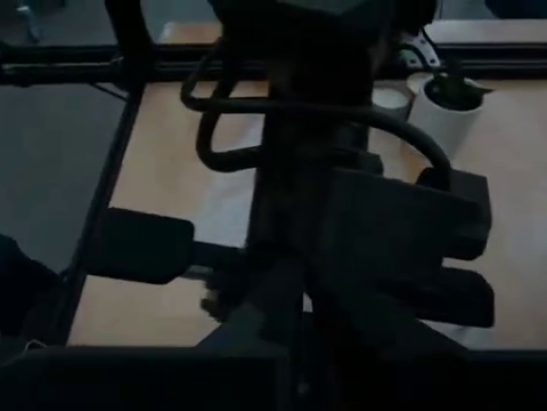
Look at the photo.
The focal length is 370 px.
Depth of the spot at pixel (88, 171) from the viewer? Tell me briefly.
About 1455 millimetres.
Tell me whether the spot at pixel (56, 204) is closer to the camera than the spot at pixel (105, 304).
Nope
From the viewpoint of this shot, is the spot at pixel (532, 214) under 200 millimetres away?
Nope
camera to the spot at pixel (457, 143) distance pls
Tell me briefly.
447 millimetres from the camera.
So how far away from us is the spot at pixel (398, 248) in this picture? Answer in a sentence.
I'd say 118 millimetres.
